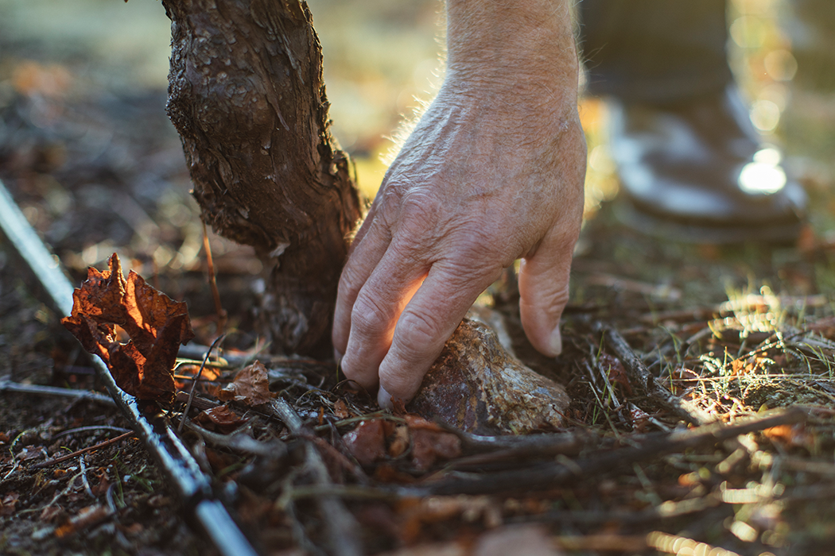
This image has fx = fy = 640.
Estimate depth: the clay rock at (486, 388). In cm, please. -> about 32.7 cm
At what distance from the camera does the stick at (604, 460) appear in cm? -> about 25.4 cm
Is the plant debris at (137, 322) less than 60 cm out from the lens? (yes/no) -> yes
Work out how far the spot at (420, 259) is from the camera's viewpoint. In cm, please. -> about 33.5 cm
